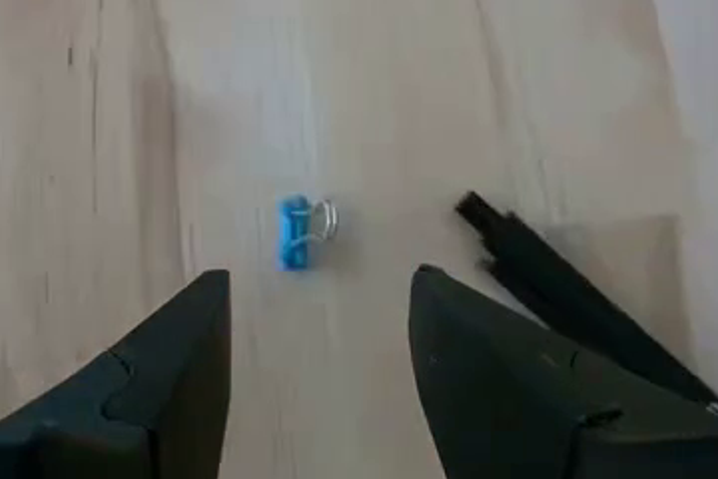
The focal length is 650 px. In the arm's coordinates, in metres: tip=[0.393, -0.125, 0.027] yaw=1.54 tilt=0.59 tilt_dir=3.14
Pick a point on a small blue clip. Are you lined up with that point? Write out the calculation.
Small blue clip: pixel (300, 230)
Going straight down, the gripper lands at: (321, 313)
Offset right in the picture ≈ -0.005 m
Offset up in the picture ≈ 0.019 m
Picture right, in the arm's axes = (cos(yaw), sin(yaw)) = (cos(1.54), sin(1.54)) = (0.031, 1.000)
Picture up, in the arm's axes = (-sin(yaw), cos(yaw)) = (-1.000, 0.031)
Move = offset right × picture right + offset up × picture up = -0.005 × (0.031, 1.000) + 0.019 × (-1.000, 0.031) = (-0.019, -0.004) m
Goal = tip + move = (0.393, -0.125) + (-0.019, -0.004) = (0.374, -0.129) m
Length of the move = √((-0.019)² + (-0.004)²) = 0.019 m
Lined up (within 0.02 m)? 0.019 < 0.02, so yes
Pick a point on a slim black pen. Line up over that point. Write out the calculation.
Slim black pen: pixel (583, 314)
Going straight down, the gripper lands at: (321, 313)
Offset right in the picture ≈ 0.058 m
Offset up in the picture ≈ 0.000 m
Picture right, in the arm's axes = (cos(yaw), sin(yaw)) = (cos(1.54), sin(1.54)) = (0.031, 1.000)
Picture up, in the arm's axes = (-sin(yaw), cos(yaw)) = (-1.000, 0.031)
Move = offset right × picture right + offset up × picture up = 0.058 × (0.031, 1.000) + 0.000 × (-1.000, 0.031) = (0.002, 0.058) m
Goal = tip + move = (0.393, -0.125) + (0.002, 0.058) = (0.395, -0.067) m
Length of the move = √(0.002² + 0.058²) = 0.058 m
Lined up to begin with (within 0.02 m)? 0.058 ≥ 0.02, so no
